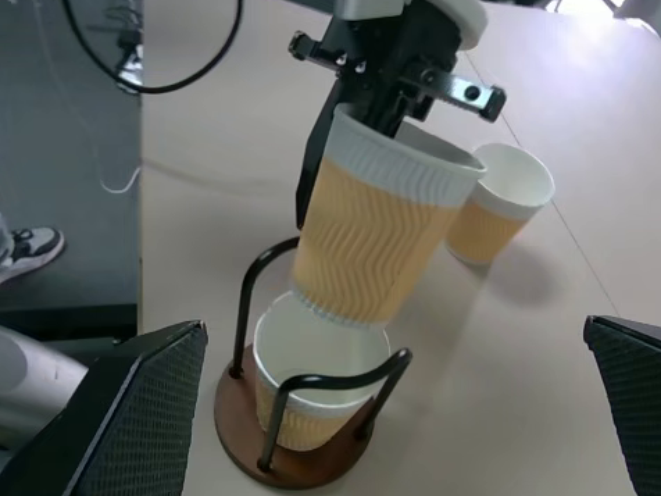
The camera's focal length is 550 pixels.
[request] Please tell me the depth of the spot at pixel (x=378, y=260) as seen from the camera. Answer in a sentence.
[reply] The camera's distance to the spot at pixel (x=378, y=260) comes out to 237mm.
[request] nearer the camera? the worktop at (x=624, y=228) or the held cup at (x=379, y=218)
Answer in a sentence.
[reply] Of the worktop at (x=624, y=228) and the held cup at (x=379, y=218), the shallower in depth is the held cup.
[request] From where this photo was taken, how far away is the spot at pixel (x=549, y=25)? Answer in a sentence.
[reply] Relative to the camera, the spot at pixel (x=549, y=25) sits at a depth of 814mm.
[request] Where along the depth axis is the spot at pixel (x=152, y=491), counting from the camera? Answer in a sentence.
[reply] The distance from the camera to the spot at pixel (x=152, y=491) is 75mm.
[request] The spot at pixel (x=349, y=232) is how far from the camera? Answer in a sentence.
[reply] The z-distance from the camera to the spot at pixel (x=349, y=232) is 232mm.
